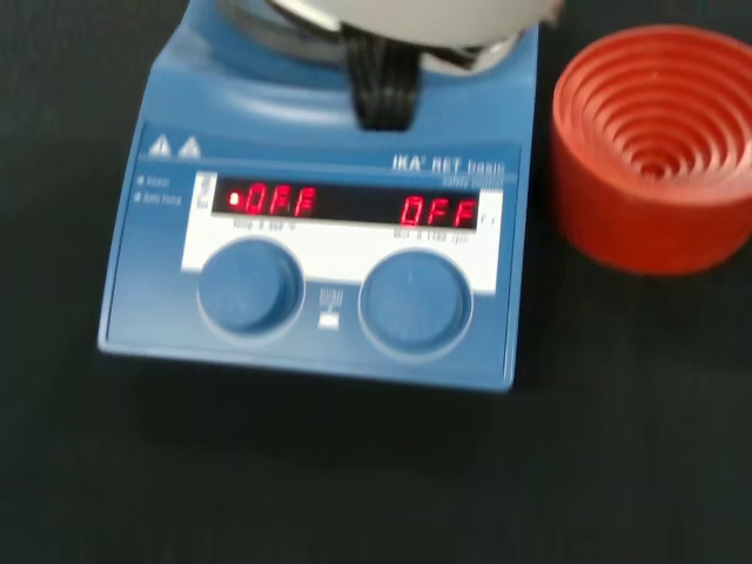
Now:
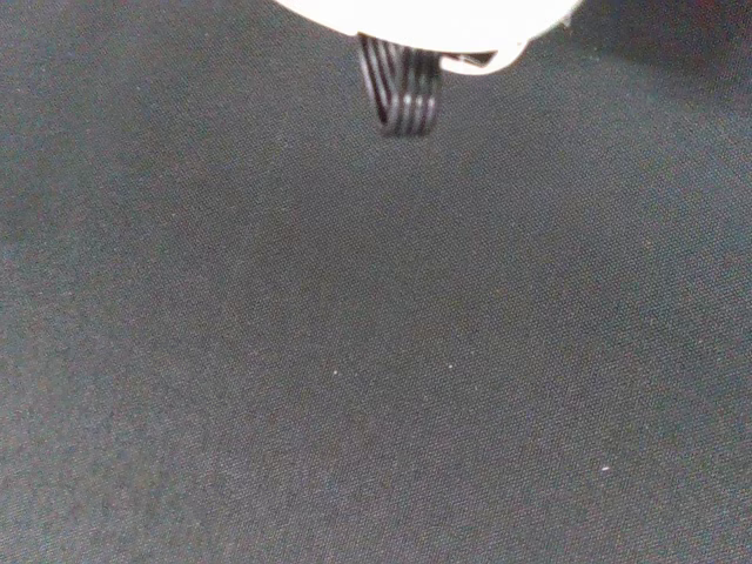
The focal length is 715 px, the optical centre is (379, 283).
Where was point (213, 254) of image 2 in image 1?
out of view
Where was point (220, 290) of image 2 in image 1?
out of view
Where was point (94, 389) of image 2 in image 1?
out of view
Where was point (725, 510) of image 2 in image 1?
out of view
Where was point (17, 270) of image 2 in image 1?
out of view
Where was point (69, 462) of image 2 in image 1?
out of view
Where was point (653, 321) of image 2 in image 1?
out of view
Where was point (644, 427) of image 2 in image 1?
out of view
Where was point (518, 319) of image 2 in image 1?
out of view
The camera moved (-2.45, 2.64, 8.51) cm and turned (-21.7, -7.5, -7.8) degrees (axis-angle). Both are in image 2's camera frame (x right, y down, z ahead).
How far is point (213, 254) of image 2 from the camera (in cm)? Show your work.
Same point in image 1: out of view, so can't triangulate
Estimated depth ~ 19.7 cm
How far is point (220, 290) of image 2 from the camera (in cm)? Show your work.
Same point in image 1: out of view, so can't triangulate
Estimated depth ~ 19.5 cm
